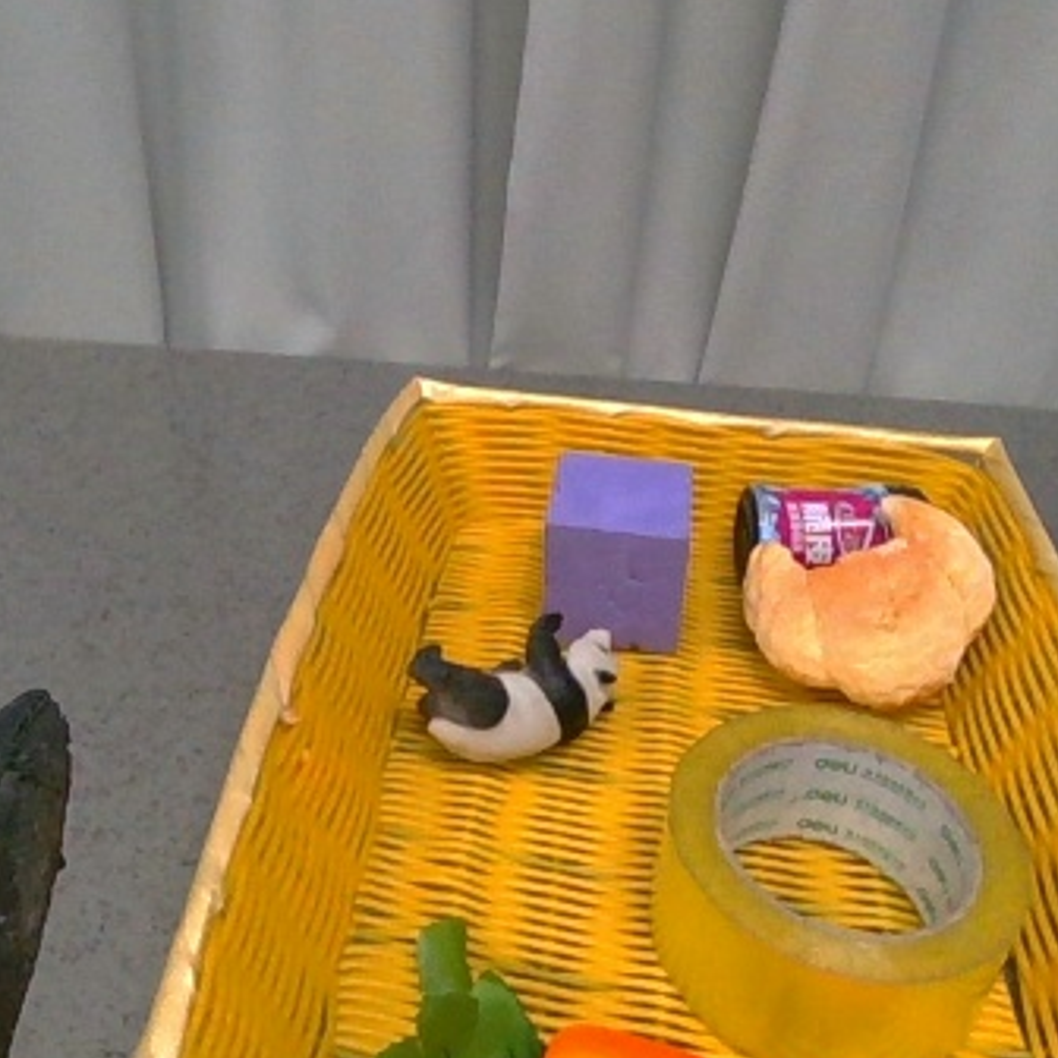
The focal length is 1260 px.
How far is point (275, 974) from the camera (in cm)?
34.6
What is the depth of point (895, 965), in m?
0.34
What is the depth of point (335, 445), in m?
0.67
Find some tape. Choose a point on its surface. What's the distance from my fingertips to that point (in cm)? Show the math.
Where the fingertips would meet: at (592, 736), depth ≈ 10.2 cm
Tape: at (804, 993), depth ≈ 34.8 cm
Forward = object depth - fingertip depth = 34.8 - 10.2 = 24.6 cm
Right of the fingertips ≈ 8.4 cm
Down from the fingertips ≈ 11.6 cm
Total distance = √(forward² + right² + down²) = √(24.6² + 8.4² + 11.6²) = 28.5 cm
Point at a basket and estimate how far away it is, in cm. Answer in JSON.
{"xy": [351, 836], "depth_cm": 41.7}
